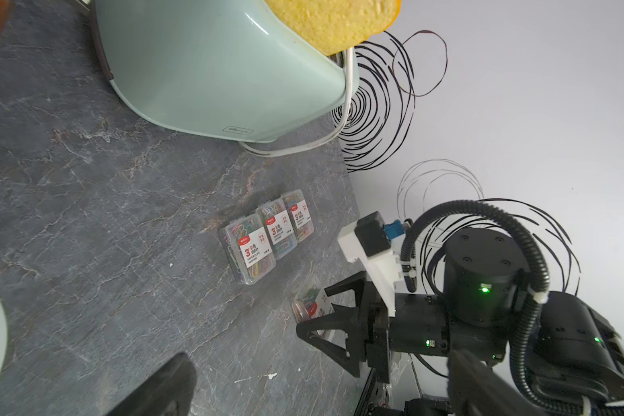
For the fingertips to be even with the spongy yellow slice seen at [337, 3], the arm must advance 185 millimetres.
Seen from the hand camera, aiming at the spongy yellow slice seen at [337, 3] calls for a shift up.
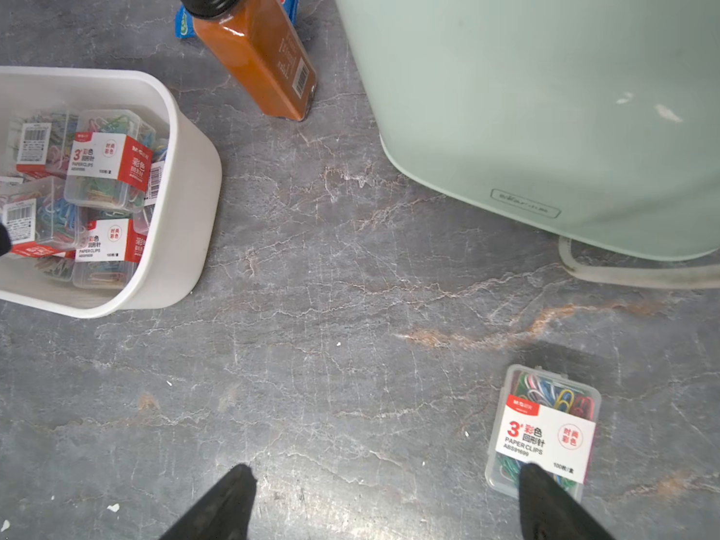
For the fingertips to be even with the amber jar seen at [246, 31], the arm must advance 172 millimetres.
Seen from the hand camera, aiming at the amber jar seen at [246, 31] calls for a shift up.
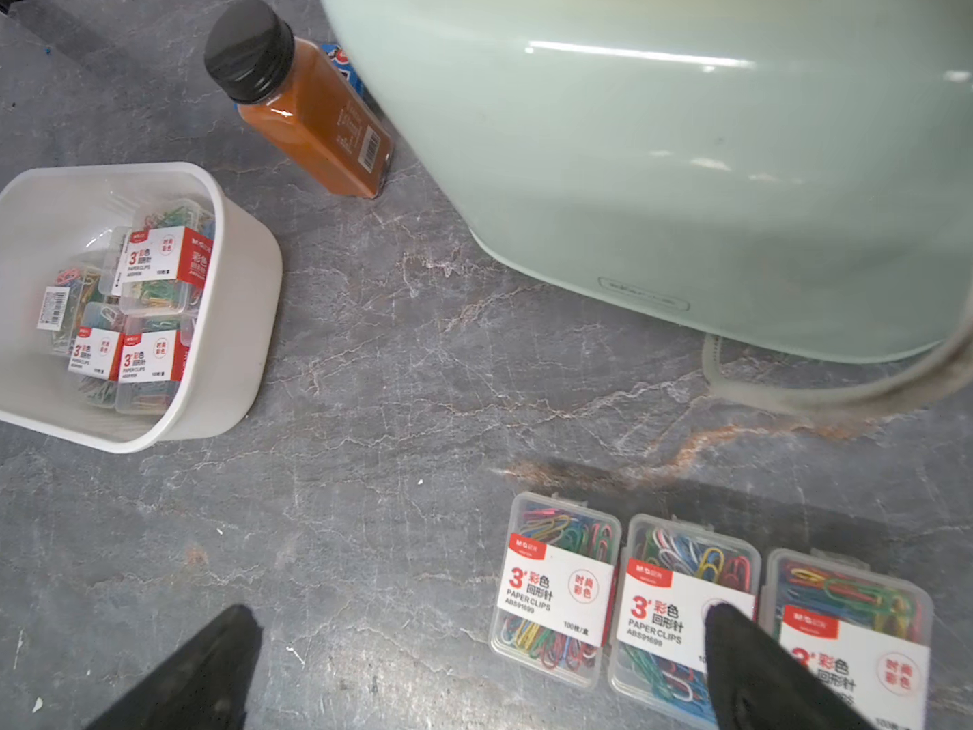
For the fingertips to be even with the white storage box seen at [60, 208], the arm must advance 296 millimetres.
Seen from the hand camera, aiming at the white storage box seen at [60, 208] calls for a shift up.
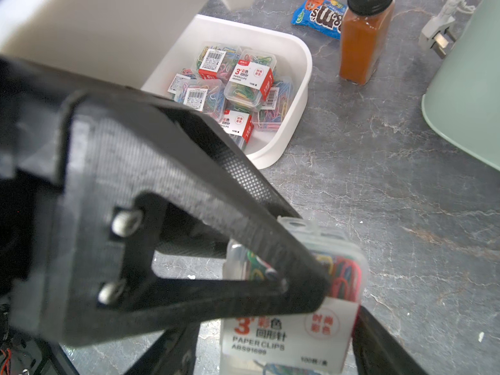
For the fingertips to be even with the blue candy packet seen at [319, 13], the arm must advance 332 millimetres.
Seen from the hand camera, aiming at the blue candy packet seen at [319, 13] calls for a shift up.
